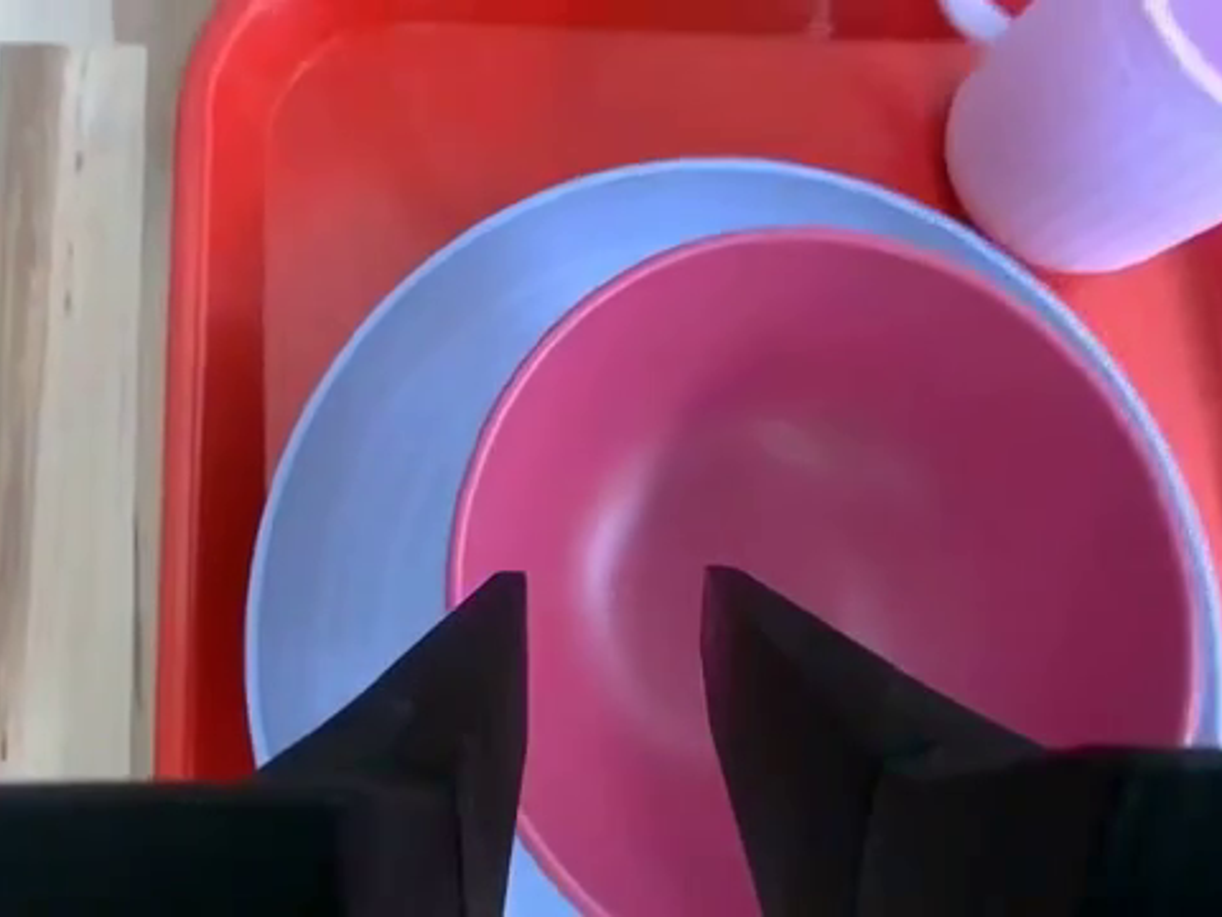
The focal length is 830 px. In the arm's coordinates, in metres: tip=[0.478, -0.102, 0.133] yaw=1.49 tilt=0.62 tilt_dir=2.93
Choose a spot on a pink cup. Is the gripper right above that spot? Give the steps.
Pink cup: at (1141, 105)
Going straight down, the gripper lands at: (542, 633)
Gap right in the image: about 0.147 m
Gap up in the image: about 0.127 m
Image right, in the arm's axes = (cos(yaw), sin(yaw)) = (cos(1.49), sin(1.49)) = (0.081, 0.997)
Image up, in the arm's axes = (-sin(yaw), cos(yaw)) = (-0.997, 0.081)
Move = gap right * image right + gap up * image up = 0.147 * (0.081, 0.997) + 0.127 * (-0.997, 0.081) = (-0.115, 0.157) m
Goal = tip + move = (0.478, -0.102) + (-0.115, 0.157) = (0.363, 0.055) m
Length of the move = sqrt((-0.115)^2 + 0.157^2) = 0.195 m
Lined up (within 0.02 m)? 0.195 >= 0.02, so no
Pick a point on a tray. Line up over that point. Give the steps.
Tray: at (390, 118)
Going straight down, the gripper lands at: (542, 633)
Gap right in the image: about -0.044 m
Gap up in the image: about 0.162 m
Image right, in the arm's axes = (cos(yaw), sin(yaw)) = (cos(1.49), sin(1.49)) = (0.081, 0.997)
Image up, in the arm's axes = (-sin(yaw), cos(yaw)) = (-0.997, 0.081)
Move = gap right * image right + gap up * image up = -0.044 * (0.081, 0.997) + 0.162 * (-0.997, 0.081) = (-0.165, -0.031) m
Goal = tip + move = (0.478, -0.102) + (-0.165, -0.031) = (0.313, -0.133) m
Length of the move = sqrt((-0.165)^2 + (-0.031)^2) = 0.168 m
Lined up to begin with (within 0.02 m)? 0.168 >= 0.02, so no
